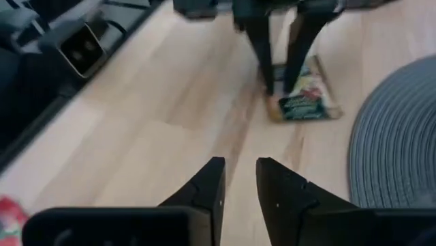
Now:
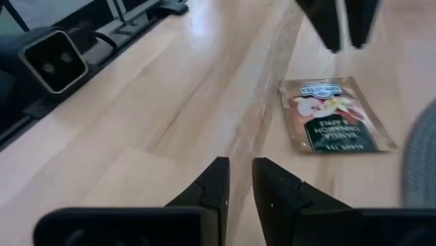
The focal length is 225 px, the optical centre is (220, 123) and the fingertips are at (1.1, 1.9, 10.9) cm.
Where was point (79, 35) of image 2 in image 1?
[95, 24]
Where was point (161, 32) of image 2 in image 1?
[162, 17]
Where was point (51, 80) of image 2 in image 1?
[79, 66]
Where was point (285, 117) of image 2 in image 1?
[264, 95]
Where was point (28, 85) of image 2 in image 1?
[61, 70]
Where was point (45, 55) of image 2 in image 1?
[73, 44]
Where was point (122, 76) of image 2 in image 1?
[133, 60]
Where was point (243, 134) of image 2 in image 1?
[238, 106]
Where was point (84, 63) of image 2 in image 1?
[103, 50]
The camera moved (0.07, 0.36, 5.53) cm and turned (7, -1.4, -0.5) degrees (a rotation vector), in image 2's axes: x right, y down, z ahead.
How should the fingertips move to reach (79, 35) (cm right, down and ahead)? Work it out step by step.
Same point in image 1: (95, 24)
Lens distortion: small
Without the rotation = (95, 24) rotated by (-7, 1.4, 0.5) degrees = (108, 55)
Disparity in x = 108 - 79 = 29 px
Pixels from centre = 108 - 220 = -112 px
Depth = (focal length × move right - pixels from centre × move ahead) / disparity = (225 × 0.07 - (-112) × 5.53) / 29 = (15.75 - (-619.36)) / 29 = 635.11 / 29 = 21.9 cm
Right of the camera ≈ -14.0 cm
Down from the camera ≈ -8.7 cm
Offset = (right, down, depth) - fingertips = (-14.0, -8.7, 21.9) - (1.1, 1.9, 10.9) = (-15.1, -10.6, 11.0) cm
Between the fingers? no
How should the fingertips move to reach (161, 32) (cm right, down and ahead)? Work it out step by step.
Same point in image 1: (162, 17)
Lens distortion: small
Without the rotation = (162, 17) rotated by (-7, 1.4, 0.5) degrees = (171, 49)
Disparity in y = 49 - 32 = 17 px
Pixels from centre = 49 - 123 = -74 px
Depth = (focal length × move down - pixels from centre × move ahead) / disparity = (225 × 0.36 - (-74) × 5.53) / 17 = (81 - (-409.22)) / 17 = 490.22 / 17 = 28.8 cm
Right of the camera ≈ -7.7 cm
Down from the camera ≈ -11.7 cm
Offset = (right, down, depth) - fingertips = (-7.7, -11.7, 28.8) - (1.1, 1.9, 10.9) = (-8.8, -13.6, 17.9) cm
Between the fingers? no
